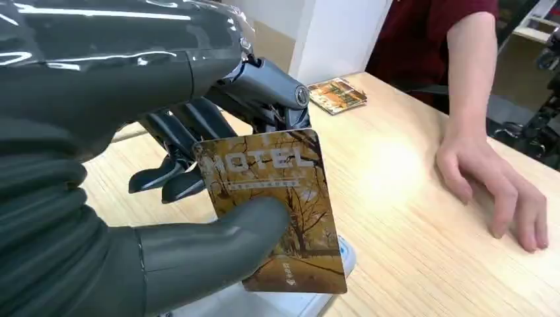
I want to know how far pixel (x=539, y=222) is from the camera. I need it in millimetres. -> 272 mm.
